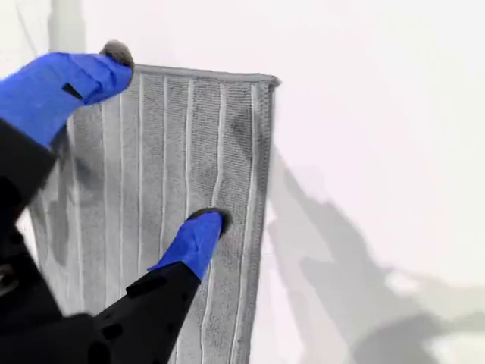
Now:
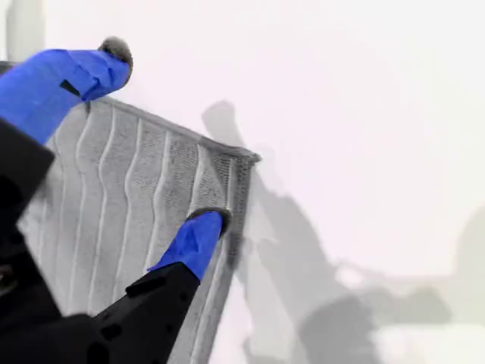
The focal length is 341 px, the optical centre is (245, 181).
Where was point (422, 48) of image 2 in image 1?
out of view
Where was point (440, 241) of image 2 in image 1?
out of view
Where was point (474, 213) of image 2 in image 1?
out of view
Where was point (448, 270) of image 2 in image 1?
out of view
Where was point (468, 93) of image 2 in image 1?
out of view
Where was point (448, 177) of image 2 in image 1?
out of view
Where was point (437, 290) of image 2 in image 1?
out of view
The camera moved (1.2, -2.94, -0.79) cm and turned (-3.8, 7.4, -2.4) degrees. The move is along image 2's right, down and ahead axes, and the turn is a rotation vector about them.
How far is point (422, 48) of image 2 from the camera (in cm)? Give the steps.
Same point in image 1: out of view, so can't triangulate
Estimated depth: about 12.5 cm
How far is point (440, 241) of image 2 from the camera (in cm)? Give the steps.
Same point in image 1: out of view, so can't triangulate
Estimated depth: about 12.7 cm
